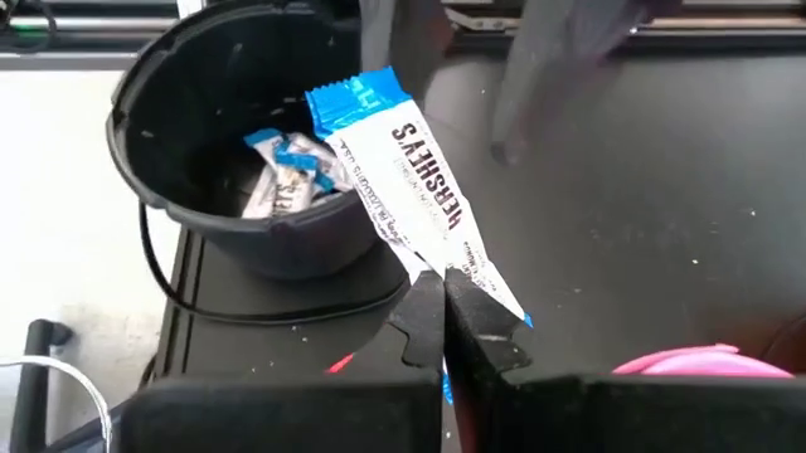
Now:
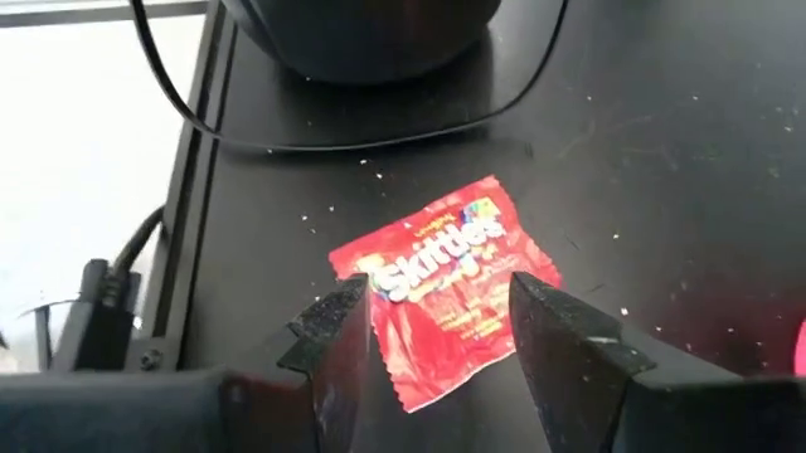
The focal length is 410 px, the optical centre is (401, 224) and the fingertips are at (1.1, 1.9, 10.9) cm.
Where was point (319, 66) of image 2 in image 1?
[265, 272]
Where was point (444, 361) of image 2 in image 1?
out of view
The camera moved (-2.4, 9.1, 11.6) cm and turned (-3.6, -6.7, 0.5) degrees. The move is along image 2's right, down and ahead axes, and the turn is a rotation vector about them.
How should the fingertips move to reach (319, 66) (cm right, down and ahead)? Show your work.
In image 1: (265, 272)
Lens distortion: small
With the camera's turn undone = (265, 272) rotated by (3.6, 6.7, -0.5) degrees = (317, 246)
Parallax in y = 246 - 66 = 180 px
Pixels from centre = 246 - 224 = 22 px
Depth = (focal length * move down - pixels from centre * move ahead) / parallax = (410 * 9.1 - 22 * 11.6) / 180 = (3731 - 255.2) / 180 = 3475.8 / 180 = 19.3 cm
Right of the camera = (x - centre x) * depth / focal length = (319 - 401) * 19.3 / 410 = -3.9 cm
Down from the camera = (y - centre y) * depth / focal length = (66 - 224) * 19.3 / 410 = -7.4 cm
From the fingertips = (right, down, depth) - fingertips = (-3.9, -7.4, 19.3) - (1.1, 1.9, 10.9) = (-5.0, -9.3, 8.4) cm
Between the fingers? no
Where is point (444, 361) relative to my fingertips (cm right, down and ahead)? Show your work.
In image 1: out of view, so can't triangulate
Depth by eye ≈ 16.0 cm
Right of the camera = (x - centre x) * depth / focal length = (444 - 401) * 16.0 / 410 = 1.7 cm
Down from the camera = (y - centre y) * depth / focal length = (361 - 224) * 16.0 / 410 = 5.3 cm
From the fingertips = (right, down, depth) - fingertips = (1.7, 5.3, 16.0) - (1.1, 1.9, 10.9) = (0.6, 3.4, 5.1) cm
Between the fingers? no
